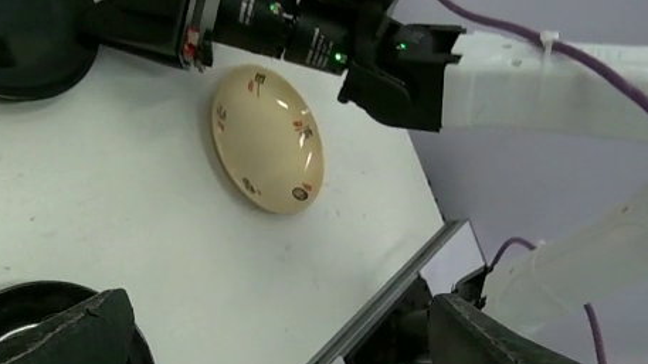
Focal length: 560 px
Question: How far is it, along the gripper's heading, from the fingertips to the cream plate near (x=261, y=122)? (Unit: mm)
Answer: 366 mm

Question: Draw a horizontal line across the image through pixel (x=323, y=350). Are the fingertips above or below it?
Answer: above

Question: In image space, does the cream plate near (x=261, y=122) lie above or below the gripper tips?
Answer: above

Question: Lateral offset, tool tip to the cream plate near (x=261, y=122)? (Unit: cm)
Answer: left 3.3 cm

